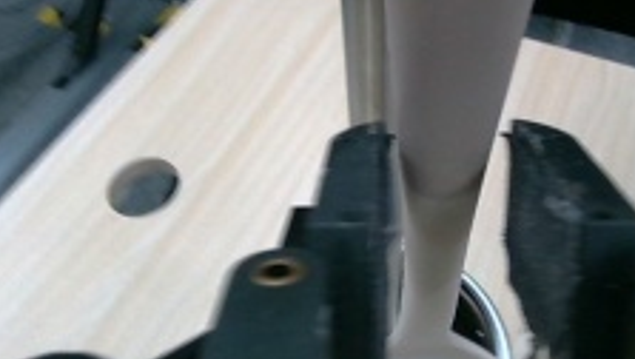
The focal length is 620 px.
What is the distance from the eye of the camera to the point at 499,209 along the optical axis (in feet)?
1.35

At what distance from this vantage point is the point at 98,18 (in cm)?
133.5

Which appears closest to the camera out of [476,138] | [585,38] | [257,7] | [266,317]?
[266,317]

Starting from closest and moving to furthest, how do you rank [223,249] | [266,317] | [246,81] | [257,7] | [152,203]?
[266,317] < [223,249] < [152,203] < [246,81] < [257,7]

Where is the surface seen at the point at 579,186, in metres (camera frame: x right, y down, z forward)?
(0.035, 0.001, 0.079)

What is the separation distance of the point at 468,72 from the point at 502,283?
0.33m

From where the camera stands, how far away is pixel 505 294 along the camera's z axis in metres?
0.38

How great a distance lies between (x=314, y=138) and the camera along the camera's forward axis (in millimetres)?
461

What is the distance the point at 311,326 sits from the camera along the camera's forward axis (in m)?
0.06

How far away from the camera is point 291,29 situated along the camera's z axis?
0.53 m

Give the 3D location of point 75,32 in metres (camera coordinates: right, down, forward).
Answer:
(-0.499, -0.308, 1.339)

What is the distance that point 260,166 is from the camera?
452 millimetres

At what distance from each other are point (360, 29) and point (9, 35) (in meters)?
1.54

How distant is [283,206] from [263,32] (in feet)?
0.58

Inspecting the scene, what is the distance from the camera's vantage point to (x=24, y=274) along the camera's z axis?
422 mm

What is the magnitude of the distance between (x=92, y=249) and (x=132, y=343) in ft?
0.24

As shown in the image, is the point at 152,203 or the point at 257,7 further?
the point at 257,7

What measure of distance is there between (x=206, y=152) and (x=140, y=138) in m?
0.05

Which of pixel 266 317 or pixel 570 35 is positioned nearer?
pixel 266 317

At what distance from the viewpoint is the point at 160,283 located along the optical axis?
0.41 m

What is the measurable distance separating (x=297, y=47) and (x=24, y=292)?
0.864ft

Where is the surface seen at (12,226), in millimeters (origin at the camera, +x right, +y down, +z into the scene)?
(-200, 30, 444)

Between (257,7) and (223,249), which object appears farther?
(257,7)
